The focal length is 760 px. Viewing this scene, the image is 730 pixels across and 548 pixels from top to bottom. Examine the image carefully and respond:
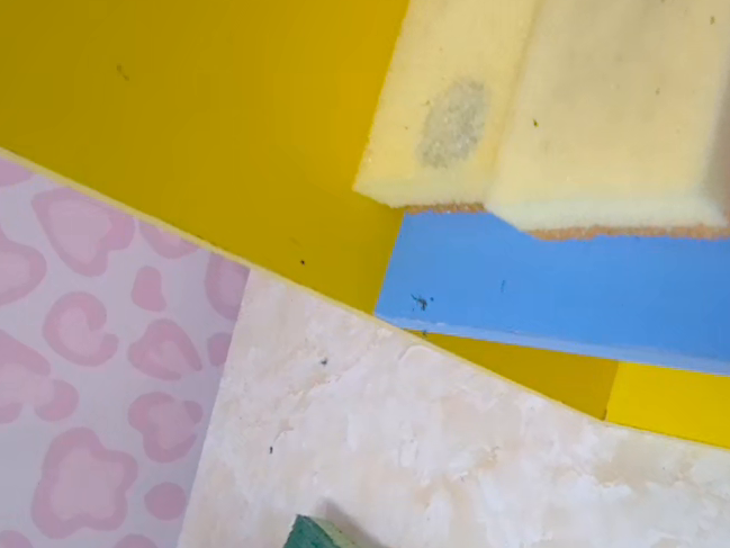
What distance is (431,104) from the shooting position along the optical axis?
0.245 m

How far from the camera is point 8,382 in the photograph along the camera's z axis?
72.9 cm

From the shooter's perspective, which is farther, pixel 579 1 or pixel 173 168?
pixel 173 168

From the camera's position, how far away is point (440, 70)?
247 millimetres

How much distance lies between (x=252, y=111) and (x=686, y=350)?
0.150m

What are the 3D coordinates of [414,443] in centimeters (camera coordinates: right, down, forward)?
(3.0, 9.8, 46.8)

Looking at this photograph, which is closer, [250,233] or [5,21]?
[5,21]

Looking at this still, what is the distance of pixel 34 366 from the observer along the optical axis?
0.741 m

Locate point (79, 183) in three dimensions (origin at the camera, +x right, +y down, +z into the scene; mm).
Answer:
(-69, -19, 232)

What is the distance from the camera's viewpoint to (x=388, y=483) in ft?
1.557

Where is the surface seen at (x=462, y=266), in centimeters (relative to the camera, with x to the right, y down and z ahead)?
(3.1, -0.2, 24.1)

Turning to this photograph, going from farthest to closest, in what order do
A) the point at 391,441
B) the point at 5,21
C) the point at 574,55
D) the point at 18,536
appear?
the point at 18,536, the point at 391,441, the point at 5,21, the point at 574,55

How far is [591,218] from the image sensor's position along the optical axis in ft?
0.602

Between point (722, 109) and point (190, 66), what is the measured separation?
151 mm

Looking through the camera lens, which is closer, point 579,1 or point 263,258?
point 579,1

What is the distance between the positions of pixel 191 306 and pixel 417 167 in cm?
60.5

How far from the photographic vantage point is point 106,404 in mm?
763

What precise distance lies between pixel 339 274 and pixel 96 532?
1.866ft

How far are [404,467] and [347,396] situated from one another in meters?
0.093

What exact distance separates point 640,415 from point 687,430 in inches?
1.09

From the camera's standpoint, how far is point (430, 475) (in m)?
0.444

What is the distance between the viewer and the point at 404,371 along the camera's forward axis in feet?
1.649

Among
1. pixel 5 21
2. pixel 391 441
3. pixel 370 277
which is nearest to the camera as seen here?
pixel 5 21
